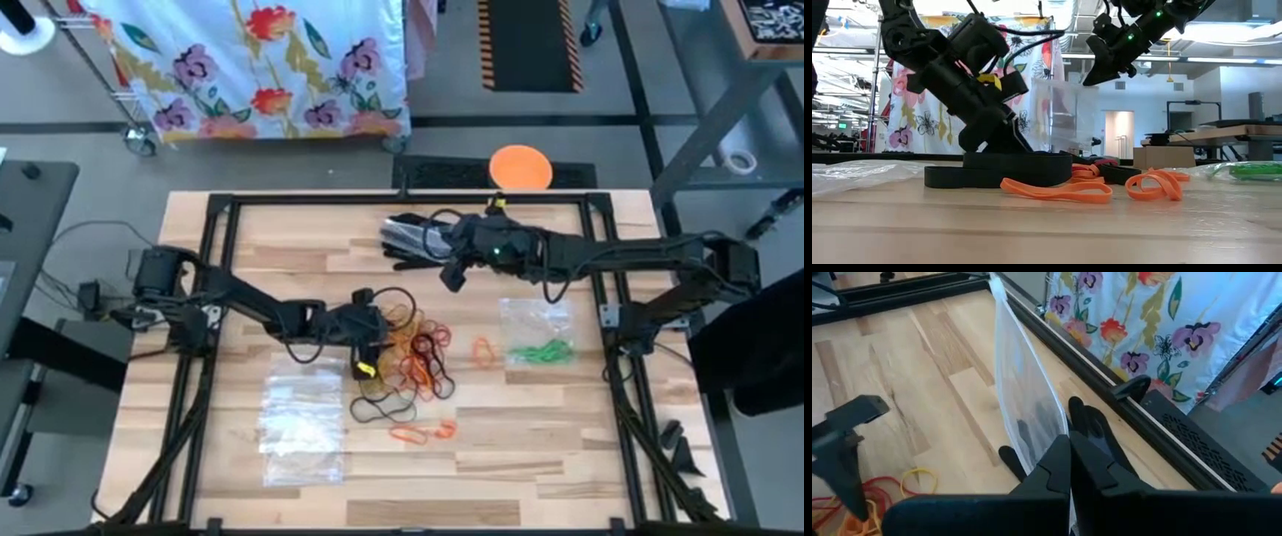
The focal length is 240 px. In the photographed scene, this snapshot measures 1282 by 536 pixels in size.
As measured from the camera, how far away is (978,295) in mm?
536

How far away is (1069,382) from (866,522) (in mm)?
311

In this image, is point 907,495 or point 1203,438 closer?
point 907,495

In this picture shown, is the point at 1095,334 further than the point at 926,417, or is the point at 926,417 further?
the point at 1095,334

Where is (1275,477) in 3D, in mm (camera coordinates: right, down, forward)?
(1256, 403, 1288)

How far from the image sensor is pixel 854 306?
1.415 feet

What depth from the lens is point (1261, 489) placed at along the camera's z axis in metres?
0.455

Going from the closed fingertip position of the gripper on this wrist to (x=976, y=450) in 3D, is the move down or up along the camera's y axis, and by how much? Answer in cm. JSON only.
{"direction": "down", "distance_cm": 4.0}

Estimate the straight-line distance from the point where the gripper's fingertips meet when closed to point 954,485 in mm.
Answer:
213

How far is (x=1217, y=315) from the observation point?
0.853m

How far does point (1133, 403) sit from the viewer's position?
360 millimetres

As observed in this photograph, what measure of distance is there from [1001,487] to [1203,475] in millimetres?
251

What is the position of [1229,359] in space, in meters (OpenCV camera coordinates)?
(0.681, -0.165, 0.872)

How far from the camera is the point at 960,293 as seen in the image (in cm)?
52.9

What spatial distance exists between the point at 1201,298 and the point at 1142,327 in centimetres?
27.4

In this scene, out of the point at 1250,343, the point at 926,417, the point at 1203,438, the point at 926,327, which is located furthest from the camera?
the point at 1250,343

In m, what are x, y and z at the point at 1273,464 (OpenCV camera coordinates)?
(1.283, 0.341, 1.328)

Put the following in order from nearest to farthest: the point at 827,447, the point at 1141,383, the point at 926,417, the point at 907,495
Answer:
1. the point at 827,447
2. the point at 907,495
3. the point at 926,417
4. the point at 1141,383

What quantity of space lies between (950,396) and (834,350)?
0.220 metres

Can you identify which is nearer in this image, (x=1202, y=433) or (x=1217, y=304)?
(x=1202, y=433)

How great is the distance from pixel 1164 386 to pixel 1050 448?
1.210 m

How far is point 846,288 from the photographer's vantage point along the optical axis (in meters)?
0.458

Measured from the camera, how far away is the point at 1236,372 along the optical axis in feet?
4.391

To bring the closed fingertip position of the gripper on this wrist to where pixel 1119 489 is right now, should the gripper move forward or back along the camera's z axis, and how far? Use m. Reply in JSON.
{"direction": "back", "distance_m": 0.051}

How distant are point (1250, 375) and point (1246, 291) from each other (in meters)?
0.737

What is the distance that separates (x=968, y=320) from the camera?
0.471 meters

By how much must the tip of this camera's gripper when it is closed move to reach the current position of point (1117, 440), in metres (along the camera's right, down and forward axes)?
(0.091, 0.032, 0.225)
